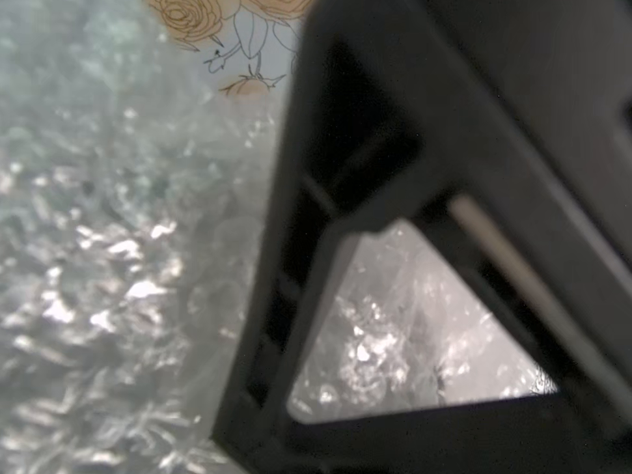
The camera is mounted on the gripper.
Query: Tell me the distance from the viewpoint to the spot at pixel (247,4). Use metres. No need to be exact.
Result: 0.18 m
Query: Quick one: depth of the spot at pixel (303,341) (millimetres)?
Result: 80 mm
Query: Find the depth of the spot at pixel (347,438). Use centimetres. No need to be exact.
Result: 9 cm
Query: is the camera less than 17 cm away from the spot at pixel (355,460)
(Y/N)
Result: Y
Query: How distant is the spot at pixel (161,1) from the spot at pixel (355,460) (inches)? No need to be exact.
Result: 6 in
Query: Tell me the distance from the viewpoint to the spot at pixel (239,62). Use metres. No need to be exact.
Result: 0.18 m
